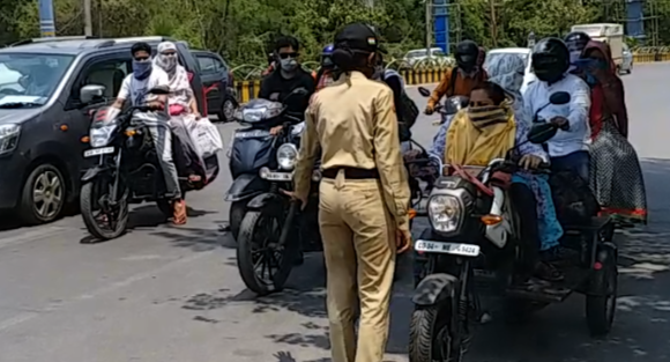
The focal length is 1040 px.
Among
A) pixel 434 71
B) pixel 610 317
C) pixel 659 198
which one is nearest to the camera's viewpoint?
pixel 610 317

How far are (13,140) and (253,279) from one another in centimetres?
368

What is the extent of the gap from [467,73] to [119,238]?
342cm

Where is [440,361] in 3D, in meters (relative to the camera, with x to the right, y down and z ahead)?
(0.50, 0.86, 5.05)

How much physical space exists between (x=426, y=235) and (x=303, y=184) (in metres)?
0.70

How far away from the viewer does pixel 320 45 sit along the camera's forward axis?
39397mm

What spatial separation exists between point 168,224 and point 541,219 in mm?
5054

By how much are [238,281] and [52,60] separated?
4302 millimetres

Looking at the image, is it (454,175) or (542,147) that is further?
(542,147)

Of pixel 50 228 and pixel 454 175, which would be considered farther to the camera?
pixel 50 228

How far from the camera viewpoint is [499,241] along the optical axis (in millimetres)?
5370

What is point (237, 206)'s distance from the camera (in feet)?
26.4

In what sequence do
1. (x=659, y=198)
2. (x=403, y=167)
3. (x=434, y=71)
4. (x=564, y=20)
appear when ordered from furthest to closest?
(x=564, y=20) → (x=434, y=71) → (x=659, y=198) → (x=403, y=167)

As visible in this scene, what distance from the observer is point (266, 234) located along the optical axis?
7198mm

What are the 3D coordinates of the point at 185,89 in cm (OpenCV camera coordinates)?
(-143, -87, 995)

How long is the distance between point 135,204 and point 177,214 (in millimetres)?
613

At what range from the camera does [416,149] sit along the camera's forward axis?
7.10m

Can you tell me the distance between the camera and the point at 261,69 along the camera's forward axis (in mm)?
34933

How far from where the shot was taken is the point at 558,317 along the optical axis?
22.0ft

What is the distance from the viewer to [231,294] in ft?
24.1

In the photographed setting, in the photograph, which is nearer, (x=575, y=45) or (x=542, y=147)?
(x=542, y=147)

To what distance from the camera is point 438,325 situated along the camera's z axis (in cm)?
500

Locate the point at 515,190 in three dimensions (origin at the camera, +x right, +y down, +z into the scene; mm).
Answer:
(980, 49, 5707)
